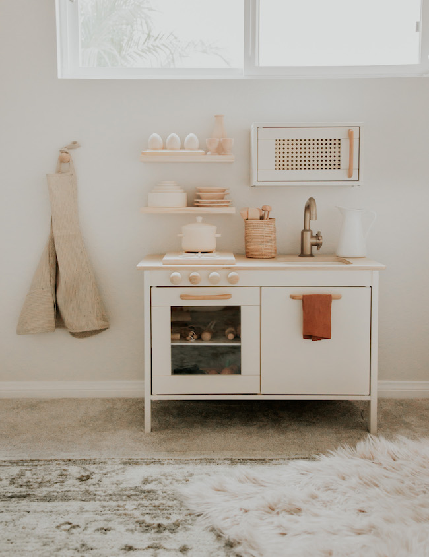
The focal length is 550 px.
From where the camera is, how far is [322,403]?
114 inches

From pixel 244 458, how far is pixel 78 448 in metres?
0.70

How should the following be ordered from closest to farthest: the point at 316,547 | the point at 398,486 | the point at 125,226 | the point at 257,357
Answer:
the point at 316,547
the point at 398,486
the point at 257,357
the point at 125,226

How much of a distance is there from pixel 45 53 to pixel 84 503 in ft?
7.12

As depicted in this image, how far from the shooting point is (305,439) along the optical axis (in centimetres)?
243

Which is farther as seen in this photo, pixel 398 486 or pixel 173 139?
pixel 173 139

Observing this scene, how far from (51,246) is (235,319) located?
1082 mm

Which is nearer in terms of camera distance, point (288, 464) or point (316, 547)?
point (316, 547)

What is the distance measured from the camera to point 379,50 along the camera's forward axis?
115 inches

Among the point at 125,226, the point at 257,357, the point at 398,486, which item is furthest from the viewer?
the point at 125,226

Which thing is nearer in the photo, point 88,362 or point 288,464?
point 288,464

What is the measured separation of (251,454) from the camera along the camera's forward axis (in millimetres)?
2283

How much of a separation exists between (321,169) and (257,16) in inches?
35.9

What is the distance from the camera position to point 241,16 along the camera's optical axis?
2.91 metres

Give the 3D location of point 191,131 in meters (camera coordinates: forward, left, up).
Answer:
(2.87, 0.12, 0.76)

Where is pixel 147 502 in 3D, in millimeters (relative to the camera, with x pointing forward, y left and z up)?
(1893, 229, -766)

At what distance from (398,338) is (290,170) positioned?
1.10 m

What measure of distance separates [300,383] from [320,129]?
1206 millimetres

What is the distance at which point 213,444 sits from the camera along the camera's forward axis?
2.39 meters

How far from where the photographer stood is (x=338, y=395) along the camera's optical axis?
250 centimetres

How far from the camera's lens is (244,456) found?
89.0 inches

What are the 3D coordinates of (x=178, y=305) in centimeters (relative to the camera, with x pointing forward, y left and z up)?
(246, 16, -12)

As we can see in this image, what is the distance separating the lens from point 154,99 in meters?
2.85
